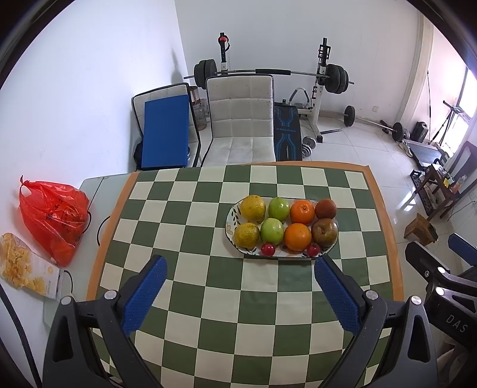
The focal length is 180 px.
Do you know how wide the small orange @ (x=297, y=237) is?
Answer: Approximately 6.2 cm.
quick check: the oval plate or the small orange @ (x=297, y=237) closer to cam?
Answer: The small orange.
